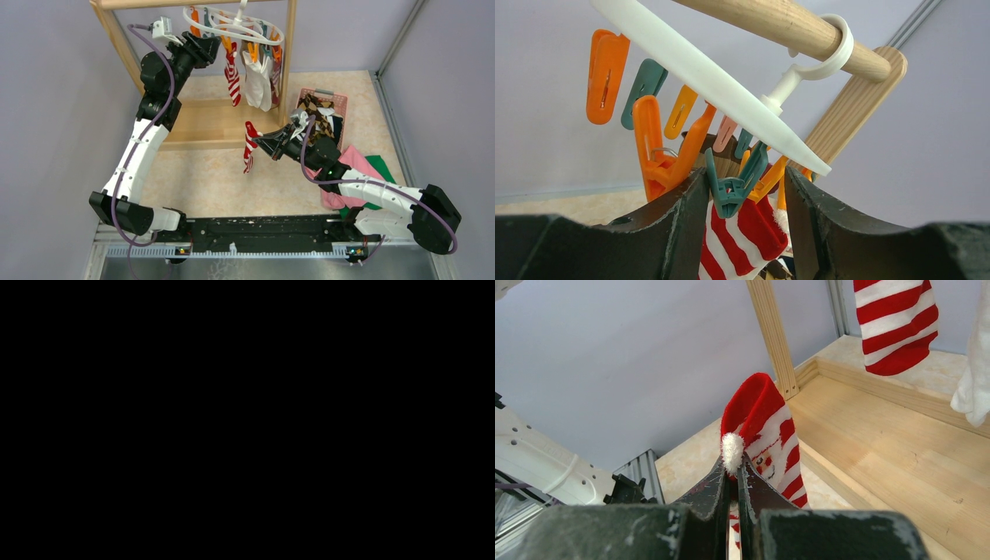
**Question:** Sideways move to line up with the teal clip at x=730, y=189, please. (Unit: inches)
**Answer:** Left 0.4 in.

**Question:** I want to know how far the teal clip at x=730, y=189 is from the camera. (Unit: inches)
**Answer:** 5.8 in.

